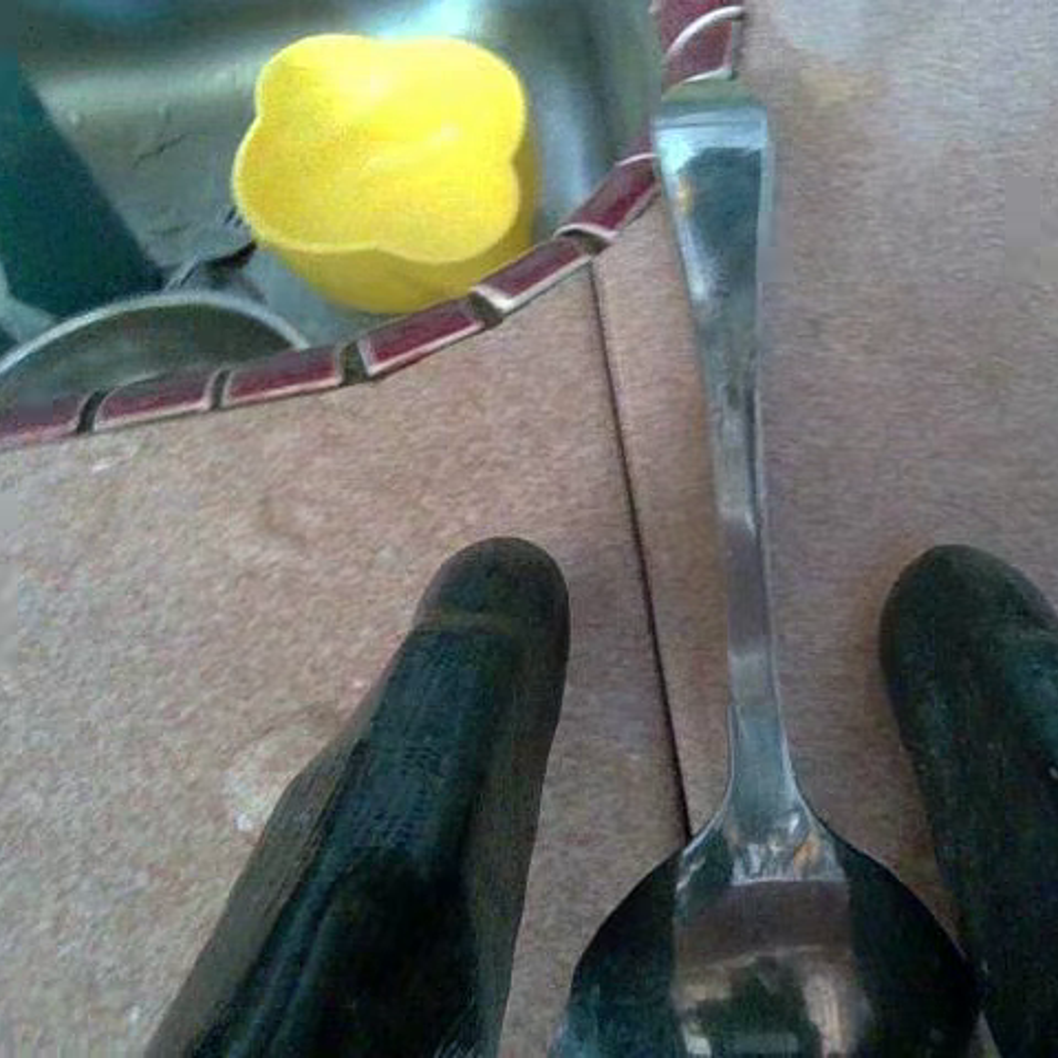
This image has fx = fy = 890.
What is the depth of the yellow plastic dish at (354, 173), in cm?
31.9
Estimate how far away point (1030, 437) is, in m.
0.117
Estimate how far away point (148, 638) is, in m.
0.114
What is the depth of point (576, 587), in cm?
11.2
